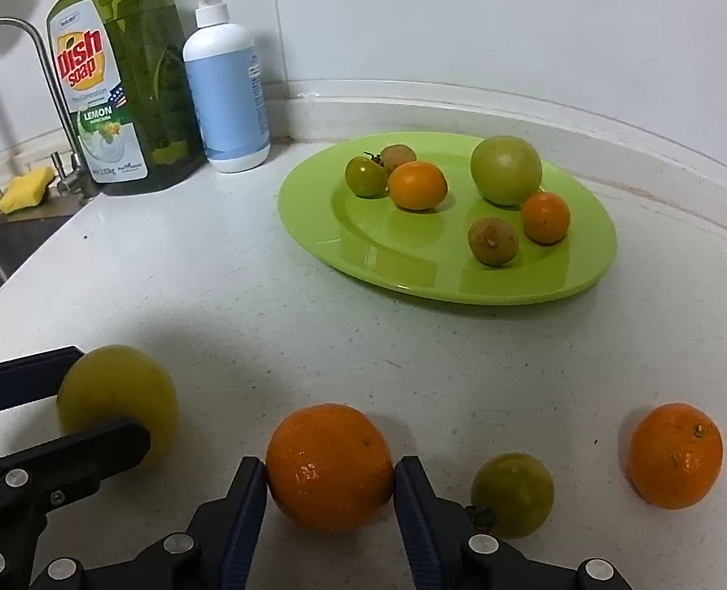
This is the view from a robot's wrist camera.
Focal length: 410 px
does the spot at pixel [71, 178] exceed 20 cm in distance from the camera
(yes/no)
yes

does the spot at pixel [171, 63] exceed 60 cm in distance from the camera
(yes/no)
no

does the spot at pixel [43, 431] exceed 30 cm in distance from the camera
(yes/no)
no

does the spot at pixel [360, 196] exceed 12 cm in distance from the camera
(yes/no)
yes

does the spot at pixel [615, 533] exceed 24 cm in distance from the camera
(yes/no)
no

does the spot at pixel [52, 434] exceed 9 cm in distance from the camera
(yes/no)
yes

